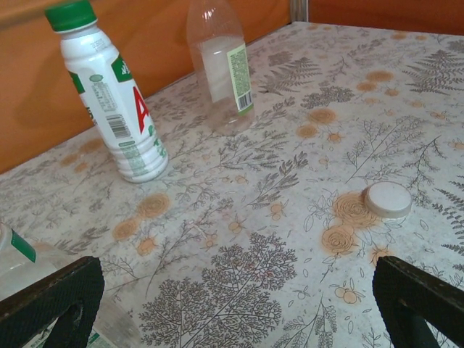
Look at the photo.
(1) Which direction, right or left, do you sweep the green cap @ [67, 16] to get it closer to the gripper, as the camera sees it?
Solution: right
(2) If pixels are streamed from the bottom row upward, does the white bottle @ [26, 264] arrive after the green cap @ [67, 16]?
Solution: no
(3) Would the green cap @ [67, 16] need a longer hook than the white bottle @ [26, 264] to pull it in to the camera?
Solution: yes
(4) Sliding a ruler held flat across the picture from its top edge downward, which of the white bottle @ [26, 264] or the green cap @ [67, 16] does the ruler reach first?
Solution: the green cap
